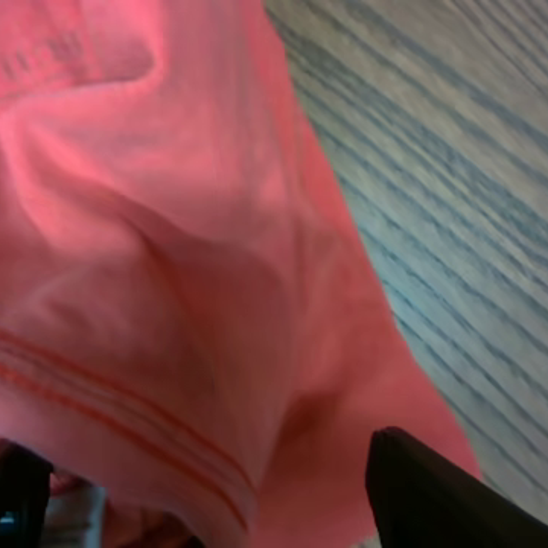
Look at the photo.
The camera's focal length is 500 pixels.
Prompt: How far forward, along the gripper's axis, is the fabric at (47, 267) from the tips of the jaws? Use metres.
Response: 0.014

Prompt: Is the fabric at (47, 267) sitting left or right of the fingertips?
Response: left

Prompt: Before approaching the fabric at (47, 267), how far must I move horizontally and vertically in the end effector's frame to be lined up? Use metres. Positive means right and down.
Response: -0.030, -0.033

